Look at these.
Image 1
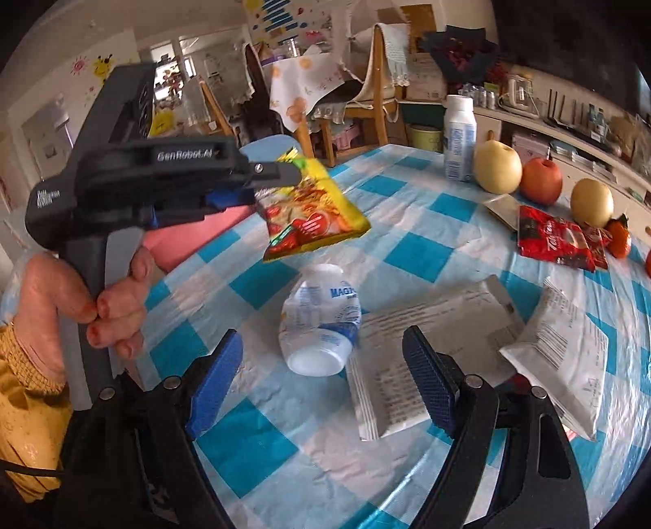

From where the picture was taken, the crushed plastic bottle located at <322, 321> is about 18 centimetres away.
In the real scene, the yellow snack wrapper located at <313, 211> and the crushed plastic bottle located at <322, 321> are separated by 8 centimetres, point to point.
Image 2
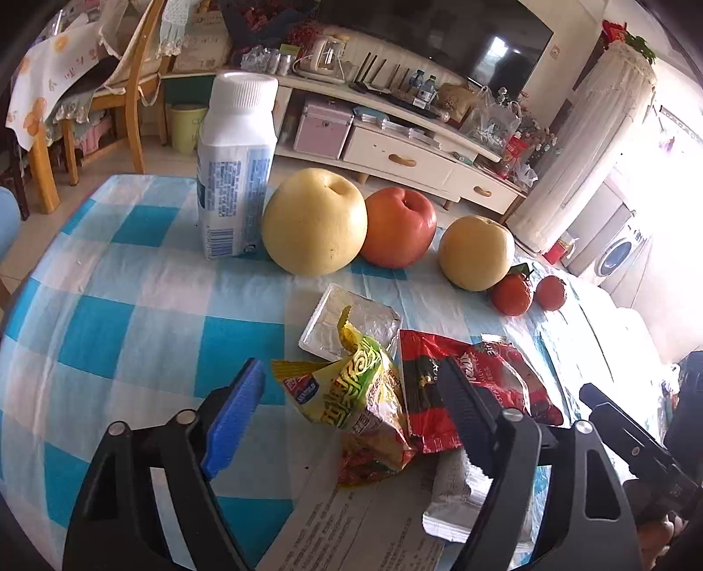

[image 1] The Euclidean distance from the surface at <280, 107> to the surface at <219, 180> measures 128 centimetres.
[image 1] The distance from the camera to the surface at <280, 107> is 112 centimetres.
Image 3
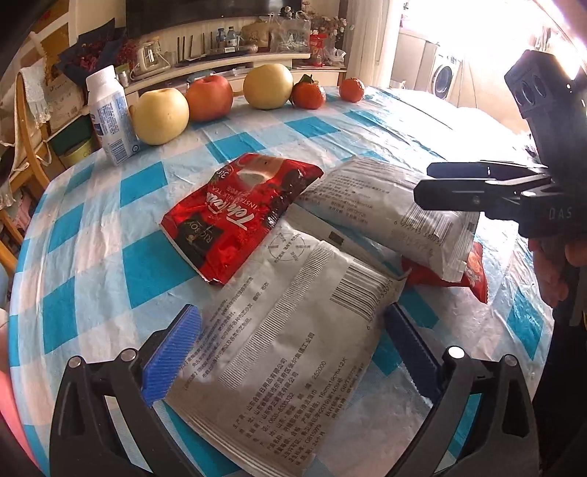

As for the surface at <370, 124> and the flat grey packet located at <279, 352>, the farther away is the surface at <370, 124>.
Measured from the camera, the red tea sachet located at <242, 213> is 14 centimetres away.
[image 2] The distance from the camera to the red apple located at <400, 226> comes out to 21 centimetres.
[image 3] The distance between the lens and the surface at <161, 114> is 20 centimetres.
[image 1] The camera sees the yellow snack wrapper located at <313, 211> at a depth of 15 centimetres.
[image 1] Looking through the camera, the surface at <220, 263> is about 28 centimetres away.
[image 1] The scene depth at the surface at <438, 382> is 8 centimetres.
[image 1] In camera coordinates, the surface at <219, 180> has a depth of 12 centimetres.
